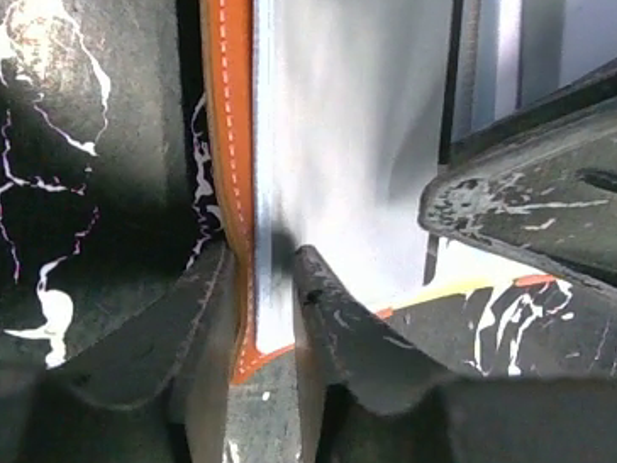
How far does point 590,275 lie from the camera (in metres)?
0.146

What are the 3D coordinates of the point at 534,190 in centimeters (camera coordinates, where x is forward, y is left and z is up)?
(14.3, -4.8, 0.9)

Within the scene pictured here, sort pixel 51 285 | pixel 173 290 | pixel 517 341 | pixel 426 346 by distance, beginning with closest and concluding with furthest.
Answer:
pixel 173 290 → pixel 51 285 → pixel 426 346 → pixel 517 341

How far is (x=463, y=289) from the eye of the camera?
0.660 feet

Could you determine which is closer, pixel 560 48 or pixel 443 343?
pixel 560 48

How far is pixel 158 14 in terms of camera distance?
0.410ft

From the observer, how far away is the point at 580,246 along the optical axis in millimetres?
147

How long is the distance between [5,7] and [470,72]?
0.109 meters

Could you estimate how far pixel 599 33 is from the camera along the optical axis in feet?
0.611

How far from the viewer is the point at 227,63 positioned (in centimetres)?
12.6

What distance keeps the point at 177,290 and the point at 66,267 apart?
0.115ft

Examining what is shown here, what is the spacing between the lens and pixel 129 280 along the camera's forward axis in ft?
0.463

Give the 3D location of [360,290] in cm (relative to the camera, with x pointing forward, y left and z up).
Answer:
(17.1, -1.3, -1.5)

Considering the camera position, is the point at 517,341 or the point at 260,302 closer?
the point at 260,302

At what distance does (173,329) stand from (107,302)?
0.052 meters

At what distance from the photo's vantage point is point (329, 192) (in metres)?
0.154

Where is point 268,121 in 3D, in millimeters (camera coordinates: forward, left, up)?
(137, 8, 23)

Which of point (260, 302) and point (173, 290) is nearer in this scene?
point (173, 290)

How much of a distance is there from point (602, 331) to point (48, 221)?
0.717ft

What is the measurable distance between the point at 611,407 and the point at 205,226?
119 millimetres

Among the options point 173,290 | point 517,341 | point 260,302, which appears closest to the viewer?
point 173,290

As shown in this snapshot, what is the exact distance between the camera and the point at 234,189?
0.450 feet

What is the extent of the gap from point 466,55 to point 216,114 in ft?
0.230
